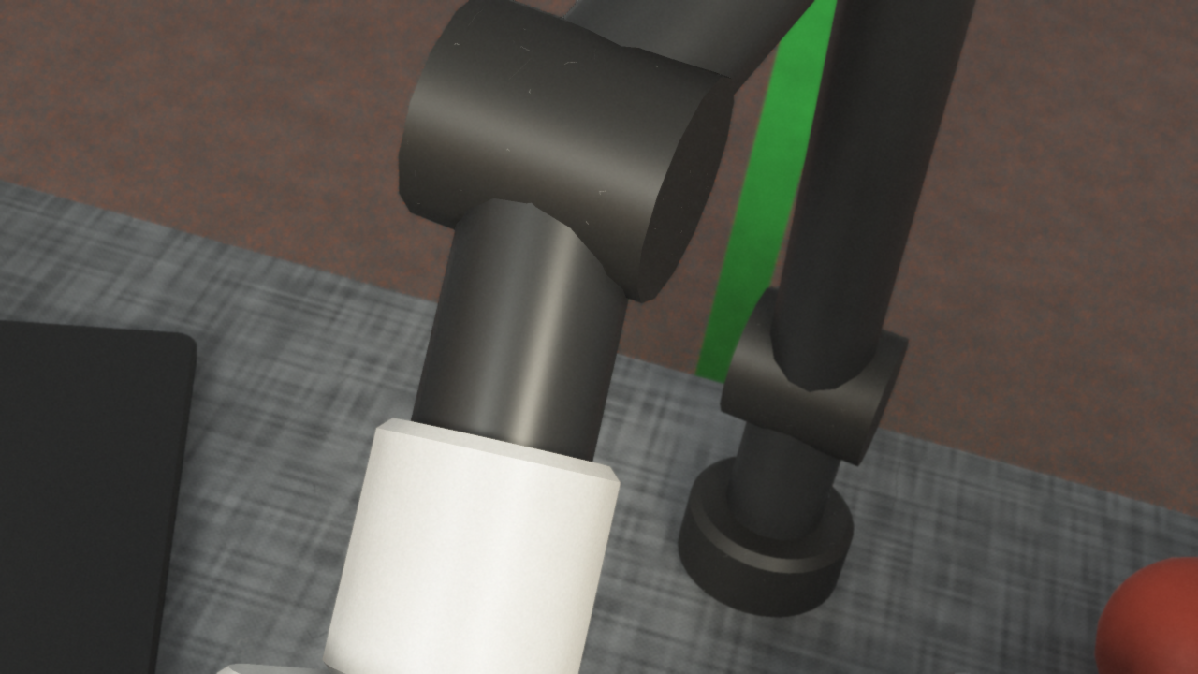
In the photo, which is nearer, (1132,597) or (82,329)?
(1132,597)

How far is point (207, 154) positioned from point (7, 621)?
1.99 m

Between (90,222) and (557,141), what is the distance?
0.57 metres

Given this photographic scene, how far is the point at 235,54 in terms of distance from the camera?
283.0 centimetres

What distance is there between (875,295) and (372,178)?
2.03 metres

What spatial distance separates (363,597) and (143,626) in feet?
1.08

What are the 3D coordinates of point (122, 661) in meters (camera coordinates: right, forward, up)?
(-0.180, 0.669, -0.122)

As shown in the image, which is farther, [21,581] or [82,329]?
[82,329]

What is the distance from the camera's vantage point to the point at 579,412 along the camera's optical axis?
0.39m

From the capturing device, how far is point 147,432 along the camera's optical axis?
76.8 cm

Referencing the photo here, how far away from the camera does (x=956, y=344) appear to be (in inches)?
99.87

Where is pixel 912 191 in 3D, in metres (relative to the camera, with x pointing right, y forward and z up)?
(0.106, 0.604, 0.049)

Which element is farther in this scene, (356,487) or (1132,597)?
(356,487)

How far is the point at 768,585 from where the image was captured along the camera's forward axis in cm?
74.2

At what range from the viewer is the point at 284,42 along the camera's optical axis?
2.88 meters

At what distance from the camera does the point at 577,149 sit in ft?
1.25

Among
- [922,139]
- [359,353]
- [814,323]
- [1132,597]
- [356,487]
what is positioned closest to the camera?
[922,139]

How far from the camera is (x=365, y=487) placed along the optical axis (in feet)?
1.30

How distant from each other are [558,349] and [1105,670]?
1.386 feet

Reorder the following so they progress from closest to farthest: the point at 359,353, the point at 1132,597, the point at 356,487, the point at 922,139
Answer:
the point at 922,139 → the point at 1132,597 → the point at 356,487 → the point at 359,353

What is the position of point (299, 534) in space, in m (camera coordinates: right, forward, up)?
(-0.127, 0.752, -0.083)

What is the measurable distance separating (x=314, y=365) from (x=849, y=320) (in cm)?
29.4

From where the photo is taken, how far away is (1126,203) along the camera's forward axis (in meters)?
2.93
